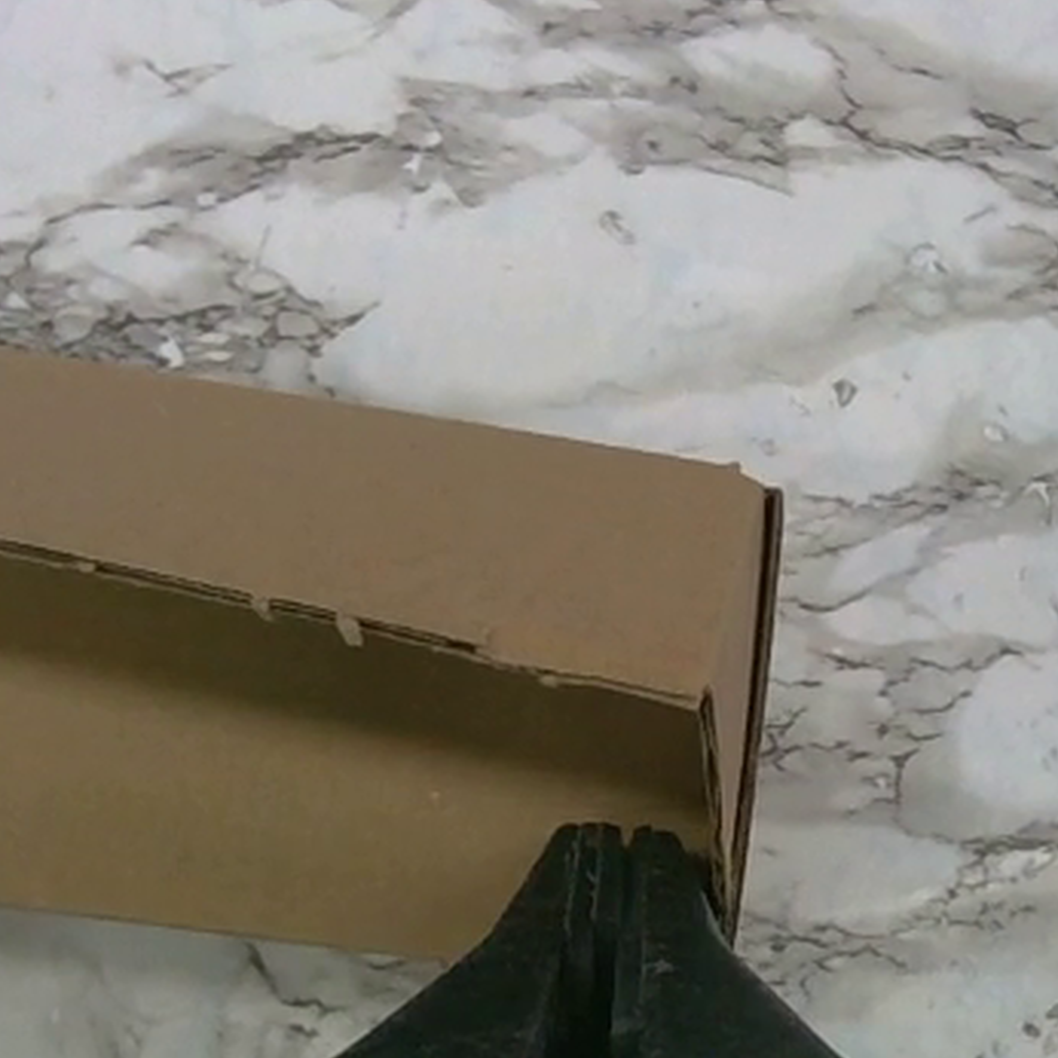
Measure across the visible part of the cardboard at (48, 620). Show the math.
Actual size ≈ 7.0 cm
Edge pixels: (11, 902), (83, 365)
Size in pixels = √((83 - 11)² + (902 - 365)²) = 542 px
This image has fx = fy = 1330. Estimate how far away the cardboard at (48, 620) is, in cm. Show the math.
Distance from the camera = focal length · actual size / size in pixels = 1330 · 7.0 / 542 = 17.2 cm
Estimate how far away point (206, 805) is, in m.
0.17
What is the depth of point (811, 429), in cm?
35.5
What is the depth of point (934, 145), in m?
0.37
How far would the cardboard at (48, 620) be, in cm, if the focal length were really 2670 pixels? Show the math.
Distance from the camera = focal length · actual size / size in pixels = 2670 · 7.0 / 542 = 34.5 cm
